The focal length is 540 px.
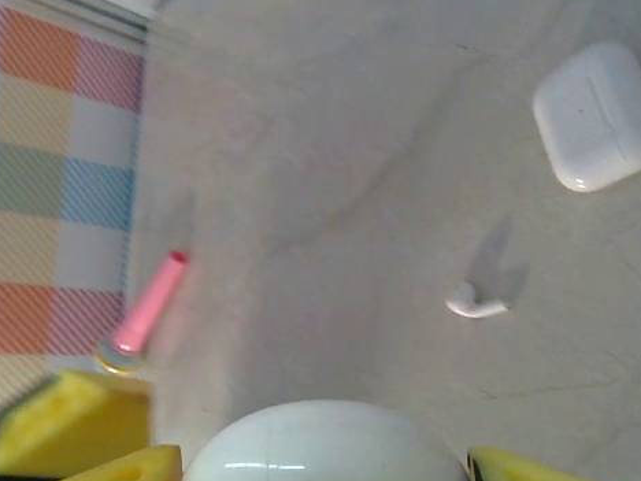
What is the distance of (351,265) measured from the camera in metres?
0.358

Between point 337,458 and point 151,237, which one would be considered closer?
point 337,458

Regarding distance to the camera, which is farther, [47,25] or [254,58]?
[47,25]

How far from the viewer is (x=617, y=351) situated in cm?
22.2

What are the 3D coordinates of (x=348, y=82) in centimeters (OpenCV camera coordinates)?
(2.0, -11.1, 39.0)

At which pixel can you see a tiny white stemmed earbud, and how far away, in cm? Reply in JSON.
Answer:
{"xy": [477, 303], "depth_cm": 27.6}

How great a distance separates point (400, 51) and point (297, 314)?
19.3 cm

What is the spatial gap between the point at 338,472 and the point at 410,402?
244 mm

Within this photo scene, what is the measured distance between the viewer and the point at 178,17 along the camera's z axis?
2.185 ft

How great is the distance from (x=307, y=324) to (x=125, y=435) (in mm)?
224

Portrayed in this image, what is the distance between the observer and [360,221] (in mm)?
357

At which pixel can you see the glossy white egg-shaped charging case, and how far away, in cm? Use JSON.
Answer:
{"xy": [308, 474], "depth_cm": 7.1}

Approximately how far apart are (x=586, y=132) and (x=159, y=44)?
612 mm

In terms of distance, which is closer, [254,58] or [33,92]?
[254,58]

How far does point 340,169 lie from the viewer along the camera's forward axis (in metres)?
0.382

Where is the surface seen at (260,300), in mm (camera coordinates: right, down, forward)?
(-48, 49, 436)

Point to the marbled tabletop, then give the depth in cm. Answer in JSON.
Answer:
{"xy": [336, 151], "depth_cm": 39.0}

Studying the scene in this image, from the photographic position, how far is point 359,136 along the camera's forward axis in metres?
0.372

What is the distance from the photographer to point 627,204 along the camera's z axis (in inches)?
9.01

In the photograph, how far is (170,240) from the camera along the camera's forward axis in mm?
594
